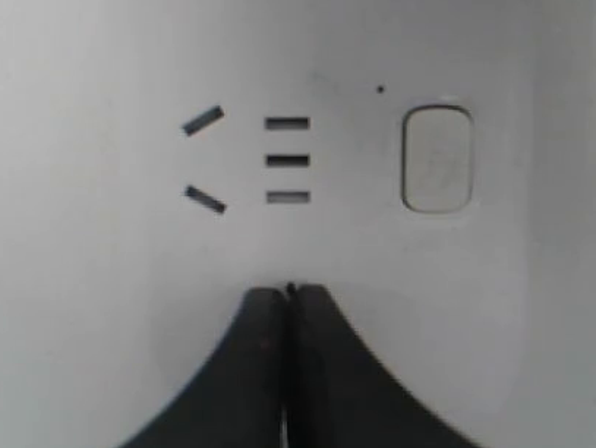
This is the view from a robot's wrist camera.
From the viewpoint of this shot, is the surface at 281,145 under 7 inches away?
Yes
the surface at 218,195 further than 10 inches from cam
No
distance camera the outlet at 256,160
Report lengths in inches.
4.9 inches
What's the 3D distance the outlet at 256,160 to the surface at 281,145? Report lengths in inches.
0.2 inches
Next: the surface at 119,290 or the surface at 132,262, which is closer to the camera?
The surface at 132,262
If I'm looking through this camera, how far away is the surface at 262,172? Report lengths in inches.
5.0 inches
